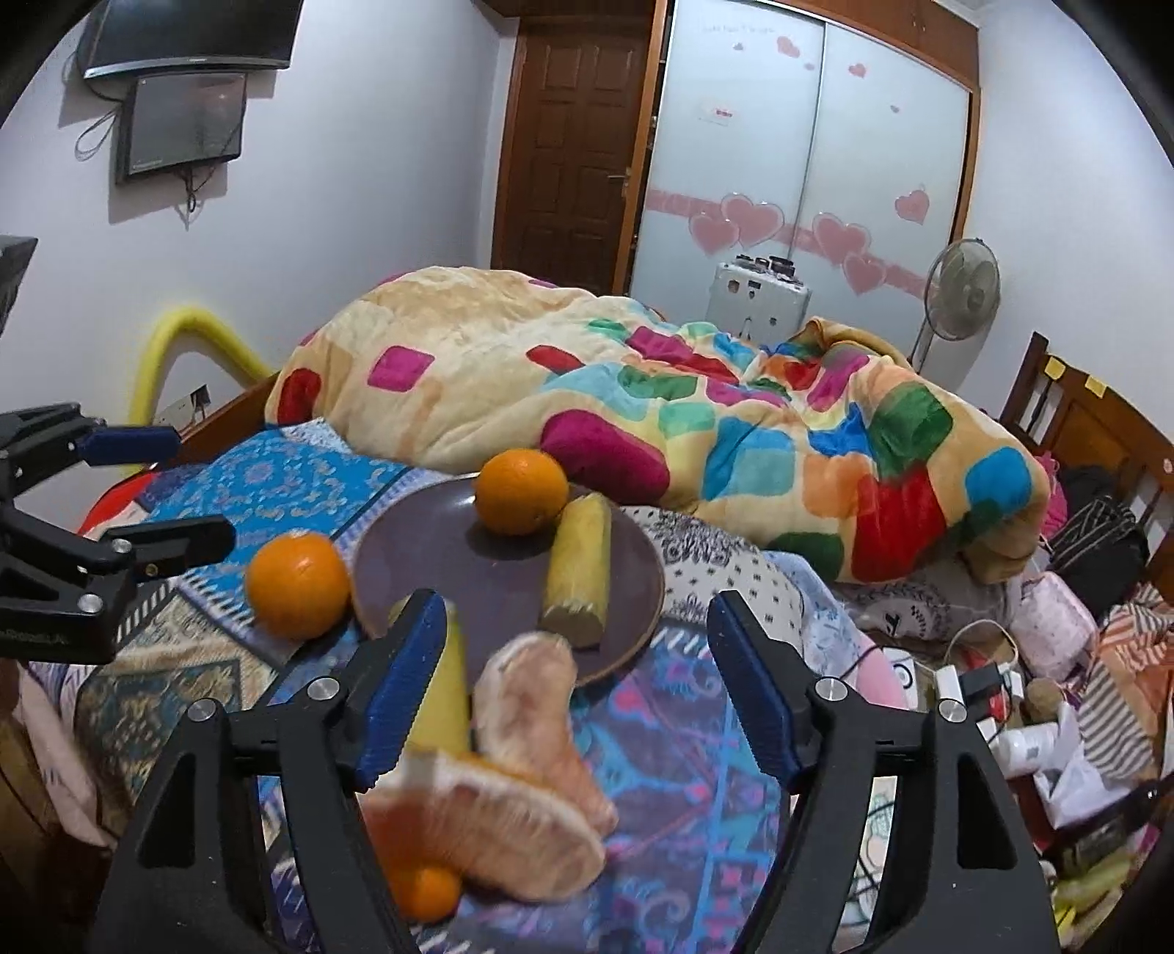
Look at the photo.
Q: Who's closer to the camera, the colourful blanket seen at (x=817, y=448) or the stubby yellow cylindrical fruit seen at (x=577, y=577)?
A: the stubby yellow cylindrical fruit
Q: Check whether the width of the small orange fruit seen at (x=519, y=492) is under 6in.
A: yes
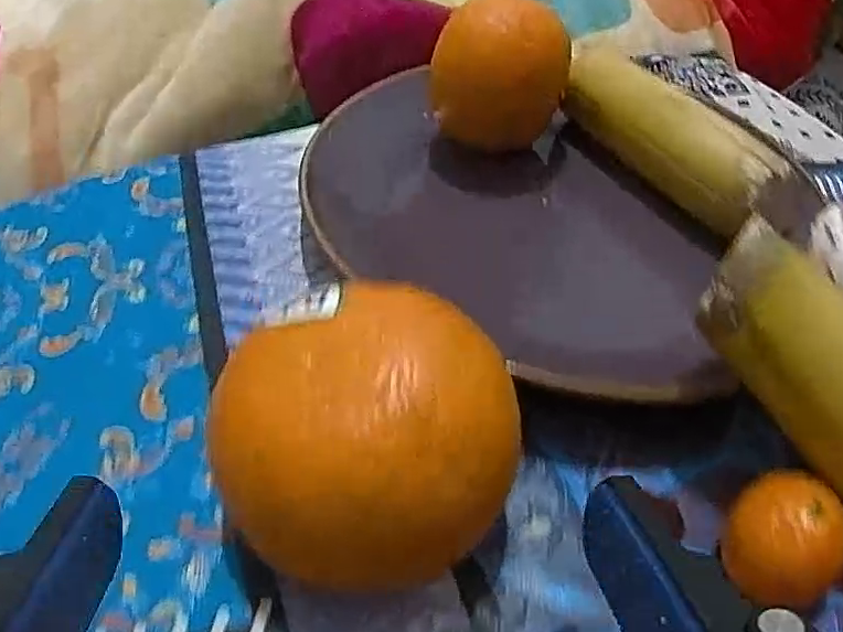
Q: Who's closer to the camera, the large orange seen at (x=361, y=431) or the dark round plate?
A: the large orange
Q: Check whether the width of the large orange seen at (x=361, y=431) is under 2in.
A: no
